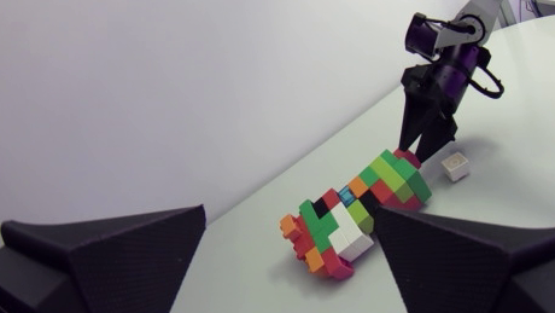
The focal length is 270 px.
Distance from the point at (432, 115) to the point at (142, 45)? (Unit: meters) 0.627 m
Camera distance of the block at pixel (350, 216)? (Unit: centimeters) 32.7 cm
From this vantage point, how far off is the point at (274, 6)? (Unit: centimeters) 64.7 cm
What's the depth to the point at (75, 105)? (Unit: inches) 21.4 in
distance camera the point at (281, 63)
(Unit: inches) 26.9 in
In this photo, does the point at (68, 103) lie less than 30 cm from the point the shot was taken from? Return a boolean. false
